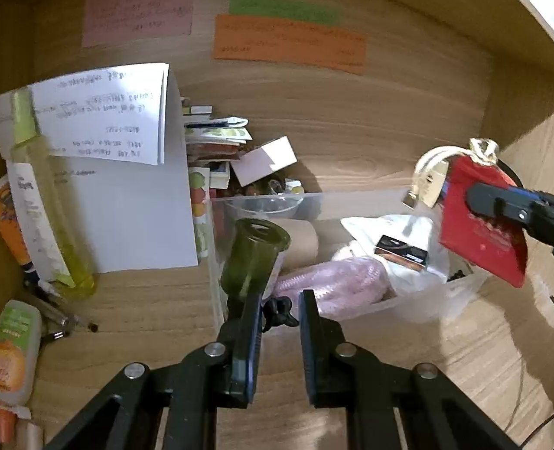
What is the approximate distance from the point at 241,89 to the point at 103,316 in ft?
1.02

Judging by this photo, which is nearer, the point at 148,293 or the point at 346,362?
the point at 346,362

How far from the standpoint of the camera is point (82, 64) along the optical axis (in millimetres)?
225

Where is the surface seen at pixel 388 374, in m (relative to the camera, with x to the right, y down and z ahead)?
(0.034, 0.046, 0.067)

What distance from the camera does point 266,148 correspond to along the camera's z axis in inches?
11.60

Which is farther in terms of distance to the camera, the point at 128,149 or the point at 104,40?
the point at 104,40

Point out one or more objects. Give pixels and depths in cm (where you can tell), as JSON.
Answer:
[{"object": "small dark box", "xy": [404, 252], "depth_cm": 21.3}, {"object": "dark green cylindrical container", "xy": [254, 254], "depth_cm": 17.5}, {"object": "pouch", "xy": [479, 229], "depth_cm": 12.8}, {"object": "yellow-green spray bottle", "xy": [43, 207]}]

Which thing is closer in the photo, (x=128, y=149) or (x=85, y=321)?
(x=128, y=149)

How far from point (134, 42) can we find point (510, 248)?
1.363 feet

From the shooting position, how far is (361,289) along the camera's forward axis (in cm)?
17.3

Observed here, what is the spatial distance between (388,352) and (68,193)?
0.35 m

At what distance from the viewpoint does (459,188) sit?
0.14 meters

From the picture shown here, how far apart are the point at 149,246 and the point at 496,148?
32.1cm

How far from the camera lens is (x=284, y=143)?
297 mm

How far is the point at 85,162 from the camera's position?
0.20 meters

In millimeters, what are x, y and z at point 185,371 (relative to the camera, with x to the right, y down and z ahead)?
(-27, 43, 66)

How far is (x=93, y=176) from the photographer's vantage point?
0.21 meters

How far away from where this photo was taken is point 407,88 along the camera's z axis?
351 mm
